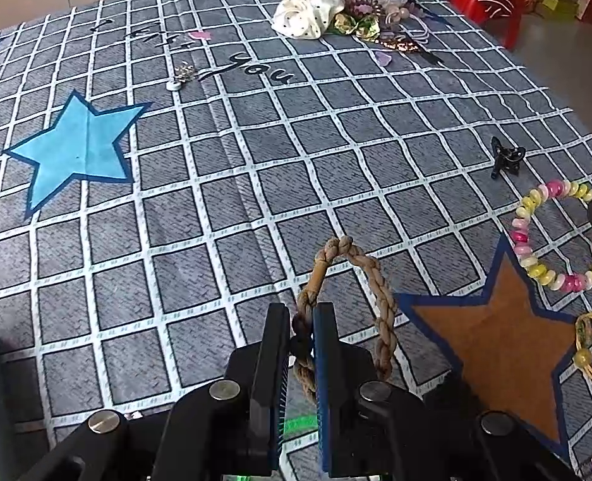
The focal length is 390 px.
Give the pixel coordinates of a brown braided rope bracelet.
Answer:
[383, 295]

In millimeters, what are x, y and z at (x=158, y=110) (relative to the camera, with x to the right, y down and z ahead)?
(-111, -103, 289)

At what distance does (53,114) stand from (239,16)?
0.227 metres

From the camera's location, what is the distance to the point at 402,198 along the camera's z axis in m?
0.263

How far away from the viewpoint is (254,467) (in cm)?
6.5

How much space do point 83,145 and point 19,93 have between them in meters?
0.131

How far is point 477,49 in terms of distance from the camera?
16.01 inches

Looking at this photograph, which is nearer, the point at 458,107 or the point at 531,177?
the point at 531,177

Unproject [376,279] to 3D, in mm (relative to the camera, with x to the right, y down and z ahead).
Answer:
(32, 16, 154)

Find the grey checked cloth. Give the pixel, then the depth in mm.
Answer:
(197, 187), 249 mm

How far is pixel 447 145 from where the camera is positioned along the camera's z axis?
29.4 cm

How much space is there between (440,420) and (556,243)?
0.258 metres

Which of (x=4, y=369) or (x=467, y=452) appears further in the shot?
(x=4, y=369)

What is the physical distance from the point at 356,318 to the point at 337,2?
12.21 inches

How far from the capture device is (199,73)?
317 mm

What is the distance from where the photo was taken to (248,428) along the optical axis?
7.1 cm

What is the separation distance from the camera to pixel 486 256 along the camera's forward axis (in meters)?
0.243

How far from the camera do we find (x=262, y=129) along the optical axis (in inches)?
11.23

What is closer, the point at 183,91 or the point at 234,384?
the point at 234,384
